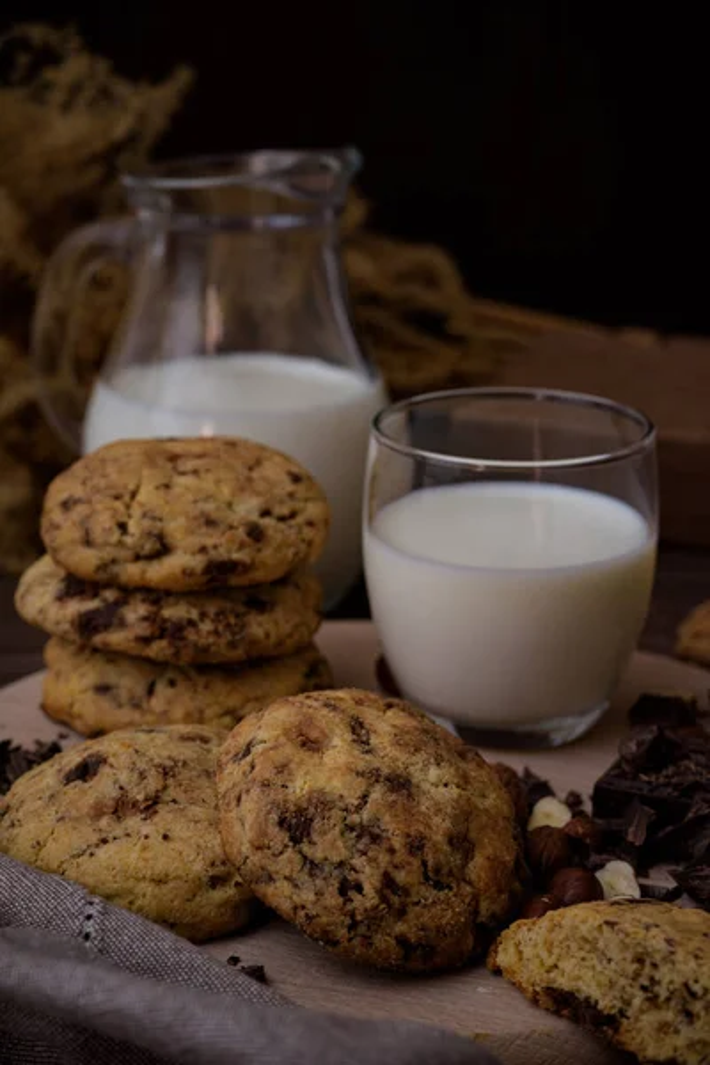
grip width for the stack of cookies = 8.2cm
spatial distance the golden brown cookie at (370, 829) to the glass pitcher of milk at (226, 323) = 26.9cm
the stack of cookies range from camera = 64.9cm
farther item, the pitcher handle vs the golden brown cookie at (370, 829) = the pitcher handle
